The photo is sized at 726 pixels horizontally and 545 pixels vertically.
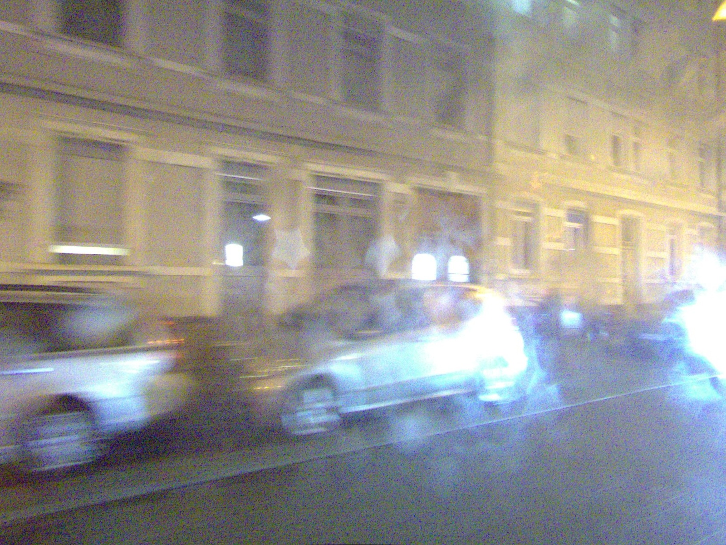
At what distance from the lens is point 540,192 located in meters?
13.3

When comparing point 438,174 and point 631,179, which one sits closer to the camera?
point 438,174

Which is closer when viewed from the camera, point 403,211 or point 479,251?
point 403,211

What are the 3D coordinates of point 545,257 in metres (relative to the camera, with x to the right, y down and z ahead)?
(5.42, -0.42, 13.34)

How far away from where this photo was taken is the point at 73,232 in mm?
7403

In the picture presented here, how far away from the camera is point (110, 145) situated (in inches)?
304

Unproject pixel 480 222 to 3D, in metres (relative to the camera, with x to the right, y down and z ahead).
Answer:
(3.16, -1.29, 12.04)

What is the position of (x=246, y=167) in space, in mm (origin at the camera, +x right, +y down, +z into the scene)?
(-2362, -2044, 9014)

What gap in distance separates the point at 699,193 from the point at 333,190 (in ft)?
54.8

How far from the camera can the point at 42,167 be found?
708cm

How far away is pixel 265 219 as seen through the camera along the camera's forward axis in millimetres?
9230

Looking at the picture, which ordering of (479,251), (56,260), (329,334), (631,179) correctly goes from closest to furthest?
(329,334) → (56,260) → (479,251) → (631,179)

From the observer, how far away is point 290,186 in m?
9.23

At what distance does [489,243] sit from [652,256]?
27.8 ft

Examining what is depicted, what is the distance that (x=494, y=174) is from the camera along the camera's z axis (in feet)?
40.6

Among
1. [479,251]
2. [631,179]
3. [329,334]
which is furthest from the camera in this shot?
[631,179]

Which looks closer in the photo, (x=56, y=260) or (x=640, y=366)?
(x=56, y=260)

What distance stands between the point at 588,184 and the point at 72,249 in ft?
46.1

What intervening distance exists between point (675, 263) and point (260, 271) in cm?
1663

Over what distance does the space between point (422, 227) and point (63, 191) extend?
7.51m

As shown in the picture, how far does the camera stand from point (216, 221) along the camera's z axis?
8776mm

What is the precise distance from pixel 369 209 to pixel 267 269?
2.85 meters

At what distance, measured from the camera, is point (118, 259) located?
776 cm
